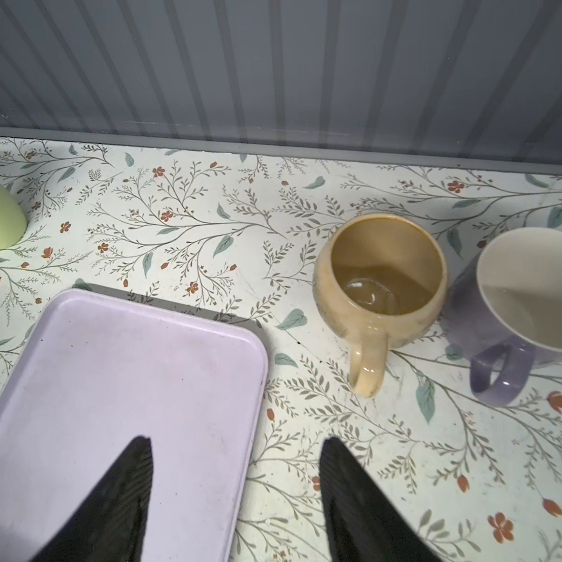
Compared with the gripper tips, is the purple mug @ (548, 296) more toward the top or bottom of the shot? top
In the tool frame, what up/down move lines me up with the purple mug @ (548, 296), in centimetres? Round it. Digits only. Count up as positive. -4
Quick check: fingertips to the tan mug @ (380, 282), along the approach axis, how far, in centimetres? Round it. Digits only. 21
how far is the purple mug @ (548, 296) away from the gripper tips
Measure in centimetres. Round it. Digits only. 31
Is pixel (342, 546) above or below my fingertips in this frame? below
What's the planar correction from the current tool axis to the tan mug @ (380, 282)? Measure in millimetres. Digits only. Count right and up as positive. [145, -60]
